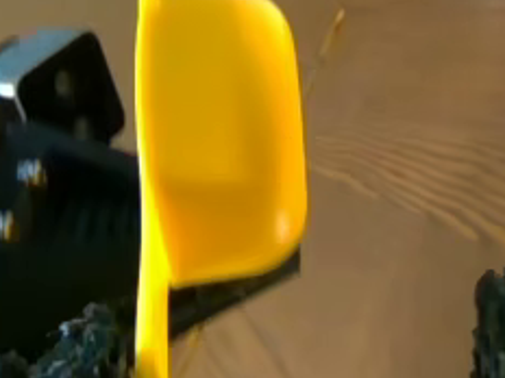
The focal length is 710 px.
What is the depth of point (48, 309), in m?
0.148
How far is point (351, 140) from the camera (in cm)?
76.7
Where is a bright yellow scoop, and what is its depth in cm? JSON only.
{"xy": [220, 135], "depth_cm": 11.7}
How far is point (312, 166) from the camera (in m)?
0.829
